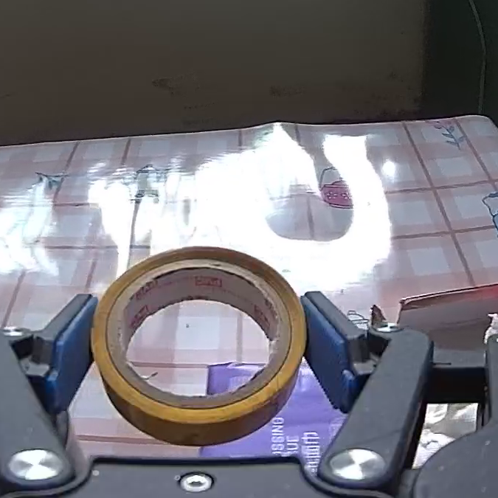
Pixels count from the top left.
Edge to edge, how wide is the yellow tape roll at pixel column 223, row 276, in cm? The physical width of the yellow tape roll at pixel column 223, row 276 comes out to 5 centimeters.
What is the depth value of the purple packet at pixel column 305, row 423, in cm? The z-distance from the camera to the purple packet at pixel column 305, row 423 is 26 centimeters.
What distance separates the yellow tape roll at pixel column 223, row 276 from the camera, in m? The distance between the lens and the yellow tape roll at pixel column 223, row 276 is 0.15 meters.
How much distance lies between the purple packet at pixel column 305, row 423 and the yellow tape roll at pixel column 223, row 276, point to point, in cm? Measured point to point, the purple packet at pixel column 305, row 423 and the yellow tape roll at pixel column 223, row 276 are 16 centimeters apart.
